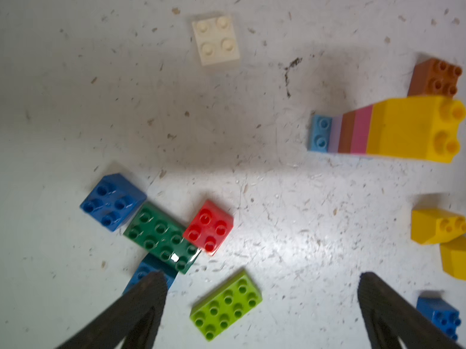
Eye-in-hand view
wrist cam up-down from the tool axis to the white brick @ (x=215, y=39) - Up by 4.0 inches.
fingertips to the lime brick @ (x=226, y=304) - 4.5 inches.
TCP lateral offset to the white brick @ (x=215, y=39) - Left by 1.4 inches.
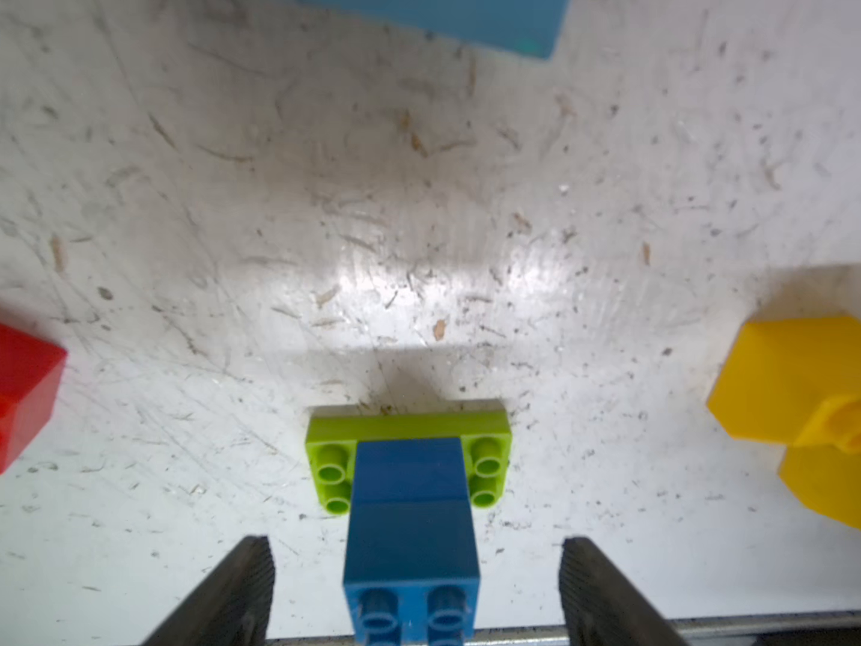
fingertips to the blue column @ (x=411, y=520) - 0.3 inches.
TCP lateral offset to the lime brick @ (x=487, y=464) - Right by 0.9 inches.
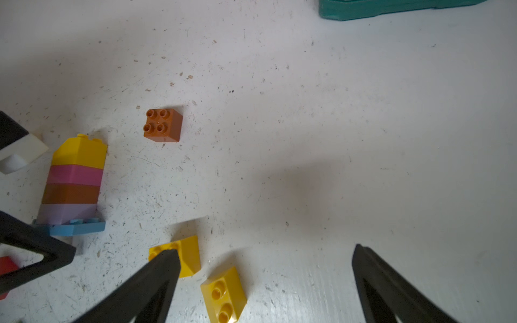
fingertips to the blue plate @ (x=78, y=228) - 8.5 inches.
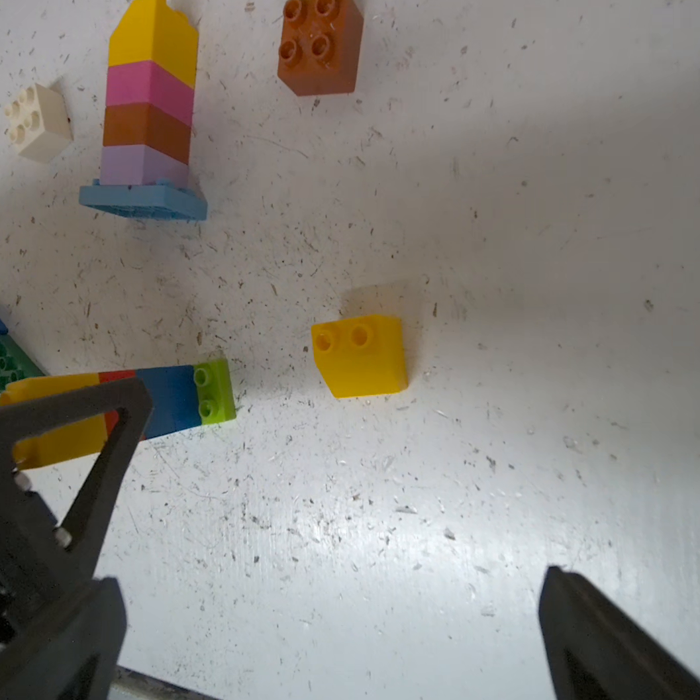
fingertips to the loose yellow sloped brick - 4.0 inches.
